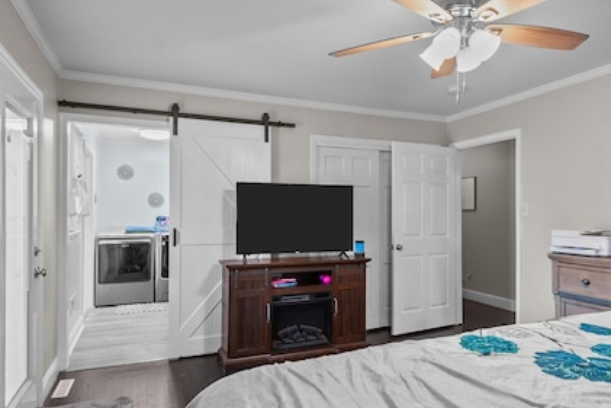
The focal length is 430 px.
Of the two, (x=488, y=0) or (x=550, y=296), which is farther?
(x=550, y=296)

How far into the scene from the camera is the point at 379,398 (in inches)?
47.2

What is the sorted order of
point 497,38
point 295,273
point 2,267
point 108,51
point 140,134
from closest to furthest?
point 497,38
point 2,267
point 108,51
point 295,273
point 140,134

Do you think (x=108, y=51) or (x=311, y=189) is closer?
(x=108, y=51)

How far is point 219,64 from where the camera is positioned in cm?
348

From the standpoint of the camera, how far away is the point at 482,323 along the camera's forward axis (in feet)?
16.1

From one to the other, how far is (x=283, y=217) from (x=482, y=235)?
131 inches

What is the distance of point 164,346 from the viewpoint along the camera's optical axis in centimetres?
433

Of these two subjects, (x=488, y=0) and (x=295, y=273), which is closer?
(x=488, y=0)

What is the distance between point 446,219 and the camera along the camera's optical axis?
483cm

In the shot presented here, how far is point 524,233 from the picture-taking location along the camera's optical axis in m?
4.02

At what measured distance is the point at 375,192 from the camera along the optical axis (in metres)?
4.79

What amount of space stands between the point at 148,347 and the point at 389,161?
314cm

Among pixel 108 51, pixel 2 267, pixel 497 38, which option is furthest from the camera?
pixel 108 51

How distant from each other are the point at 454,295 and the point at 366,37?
127 inches

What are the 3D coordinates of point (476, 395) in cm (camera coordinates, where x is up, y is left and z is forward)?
(-53, -48, 117)

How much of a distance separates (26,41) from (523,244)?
420cm

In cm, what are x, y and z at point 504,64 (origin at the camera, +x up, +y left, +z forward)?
(109, -156, 329)

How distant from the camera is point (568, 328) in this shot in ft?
5.82

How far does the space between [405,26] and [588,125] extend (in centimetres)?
192

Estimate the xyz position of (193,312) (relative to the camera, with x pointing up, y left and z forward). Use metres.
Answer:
(-1.00, 1.01, 4.07)

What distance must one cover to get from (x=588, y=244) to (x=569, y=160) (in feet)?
3.16

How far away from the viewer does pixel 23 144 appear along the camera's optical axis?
9.75 ft
